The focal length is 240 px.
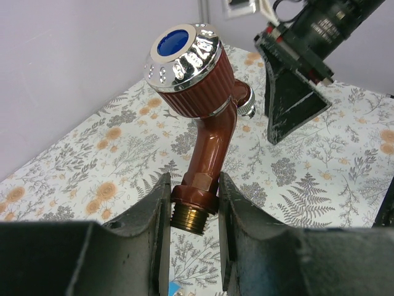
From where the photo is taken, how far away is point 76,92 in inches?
25.00

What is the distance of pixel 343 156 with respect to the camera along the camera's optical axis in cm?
52.5

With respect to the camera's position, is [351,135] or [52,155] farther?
[52,155]

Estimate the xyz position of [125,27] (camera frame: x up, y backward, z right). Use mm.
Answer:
(333, -663, -209)

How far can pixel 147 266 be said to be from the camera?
0.219 feet

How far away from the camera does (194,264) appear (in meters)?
0.424

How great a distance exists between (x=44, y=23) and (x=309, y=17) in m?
0.532

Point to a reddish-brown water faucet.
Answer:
(210, 143)

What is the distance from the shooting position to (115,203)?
512mm

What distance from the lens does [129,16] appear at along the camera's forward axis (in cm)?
65.6

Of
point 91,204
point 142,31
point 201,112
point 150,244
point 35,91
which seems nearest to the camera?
point 150,244

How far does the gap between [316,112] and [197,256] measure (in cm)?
31.7

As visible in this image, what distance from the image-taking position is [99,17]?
0.594 metres

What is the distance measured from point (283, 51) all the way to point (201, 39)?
16.3cm

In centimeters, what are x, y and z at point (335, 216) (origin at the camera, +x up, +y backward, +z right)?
(-12.6, -44.9, 25.3)

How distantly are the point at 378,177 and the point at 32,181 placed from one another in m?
0.772

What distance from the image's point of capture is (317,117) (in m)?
0.601

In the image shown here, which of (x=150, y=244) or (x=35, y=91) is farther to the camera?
(x=35, y=91)
